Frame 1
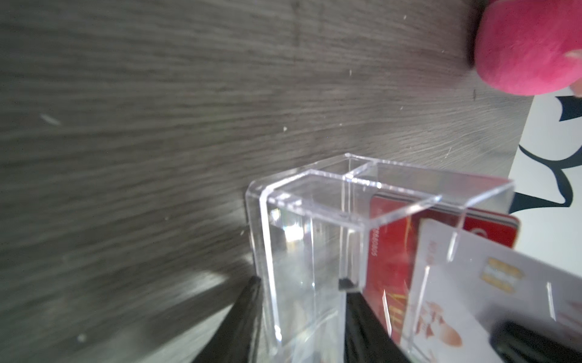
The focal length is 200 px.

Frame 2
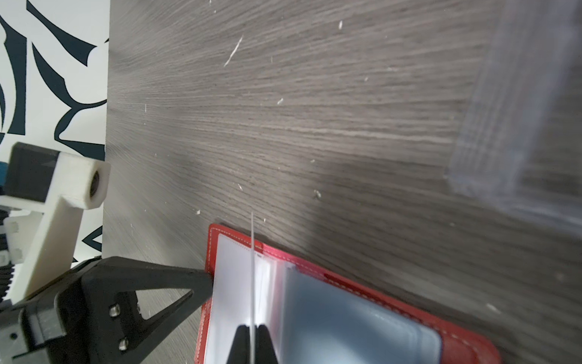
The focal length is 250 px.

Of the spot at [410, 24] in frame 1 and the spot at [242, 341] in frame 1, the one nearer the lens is the spot at [242, 341] in frame 1.
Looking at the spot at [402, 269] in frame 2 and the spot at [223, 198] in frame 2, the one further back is the spot at [223, 198] in frame 2.
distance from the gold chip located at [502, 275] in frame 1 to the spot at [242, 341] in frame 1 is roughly 9.3 cm
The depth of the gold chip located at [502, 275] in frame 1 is 7.3 cm.
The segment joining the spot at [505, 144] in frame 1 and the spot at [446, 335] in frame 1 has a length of 41.3 cm.
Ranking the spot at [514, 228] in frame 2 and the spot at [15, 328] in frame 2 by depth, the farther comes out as the spot at [15, 328] in frame 2.
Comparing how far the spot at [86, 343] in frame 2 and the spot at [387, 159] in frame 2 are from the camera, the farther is the spot at [86, 343] in frame 2.
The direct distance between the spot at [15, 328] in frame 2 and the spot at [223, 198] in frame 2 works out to 12.3 cm.
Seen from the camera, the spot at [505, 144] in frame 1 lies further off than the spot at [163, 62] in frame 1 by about 29.4 cm.
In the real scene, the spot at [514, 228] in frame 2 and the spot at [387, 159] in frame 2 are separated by 4.0 cm, point to point.
